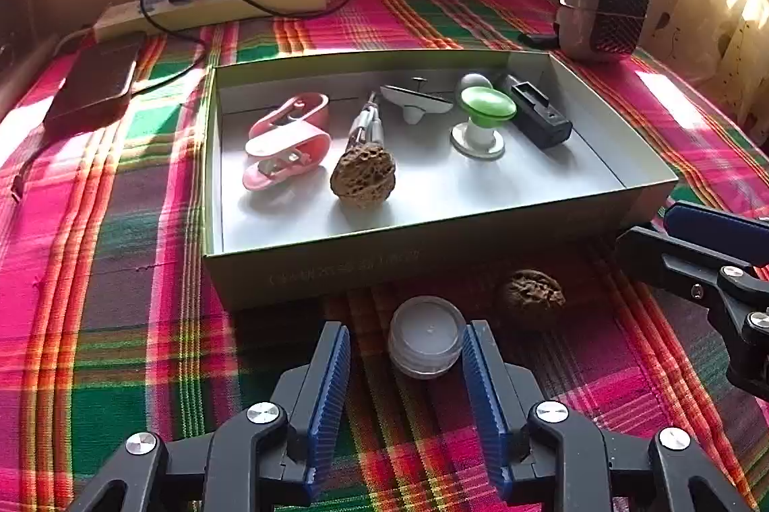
Q: What is the depth value of the walnut seen at <364, 175>?
(a) 7.2 inches
(b) 10.7 inches
A: (a) 7.2 inches
Q: Does a 2 inches opening suffice to grasp the walnut seen at <364, 175> across its width?
(a) No
(b) Yes
A: (b) Yes
Q: Estimate the real-world distance between the green lid seen at <488, 108> and the walnut seen at <364, 175>.
(a) 2.0 inches
(b) 5.7 inches
(c) 3.4 inches
A: (c) 3.4 inches
